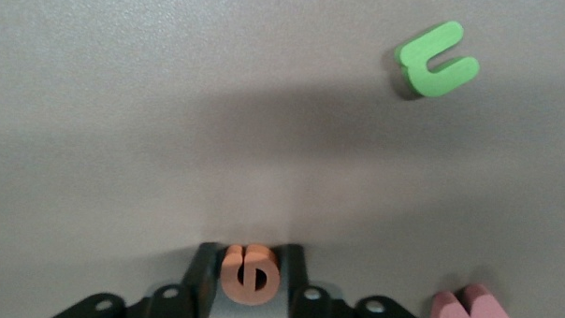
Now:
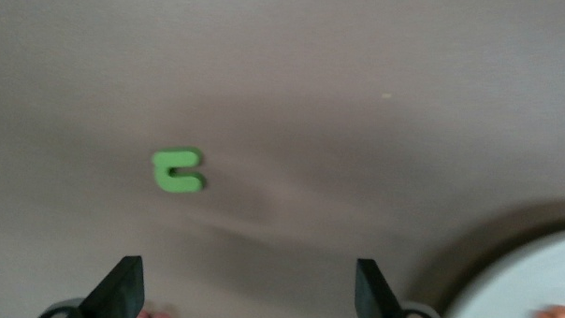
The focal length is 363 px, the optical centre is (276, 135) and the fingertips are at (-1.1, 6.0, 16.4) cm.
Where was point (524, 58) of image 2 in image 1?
out of view
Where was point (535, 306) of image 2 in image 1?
out of view
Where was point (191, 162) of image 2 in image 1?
[458, 37]
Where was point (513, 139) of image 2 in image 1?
out of view
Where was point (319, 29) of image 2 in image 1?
out of view
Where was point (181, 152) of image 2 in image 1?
[439, 28]
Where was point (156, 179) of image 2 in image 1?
[414, 85]
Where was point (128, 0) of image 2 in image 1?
out of view
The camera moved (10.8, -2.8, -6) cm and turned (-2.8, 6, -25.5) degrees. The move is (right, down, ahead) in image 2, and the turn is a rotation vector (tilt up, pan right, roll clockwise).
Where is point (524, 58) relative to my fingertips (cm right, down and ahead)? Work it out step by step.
Match in image 1: out of view, so can't triangulate
Depth by eye ≈ 18.7 cm
Right of the camera = (x − centre x) × depth / focal length = (524 − 276) × 18.7 / 363 = 12.8 cm
Down from the camera = (y − centre y) × depth / focal length = (58 − 135) × 18.7 / 363 = -4.0 cm
Offset = (right, down, depth) − fingertips = (12.8, -4.0, 18.7) − (-1.1, 6.0, 16.4) = (13.9, -10.0, 2.3) cm
Between the fingers? no
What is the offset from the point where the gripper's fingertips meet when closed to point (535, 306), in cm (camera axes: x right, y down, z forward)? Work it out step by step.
Match in image 1: out of view, so can't triangulate
Depth by eye ≈ 21.5 cm
Right of the camera ≈ 15.5 cm
Down from the camera ≈ 10.3 cm
Offset = (right, down, depth) − fingertips = (15.5, 10.3, 21.5) − (-1.1, 6.0, 16.4) = (16.6, 4.3, 5.1) cm
Between the fingers? no
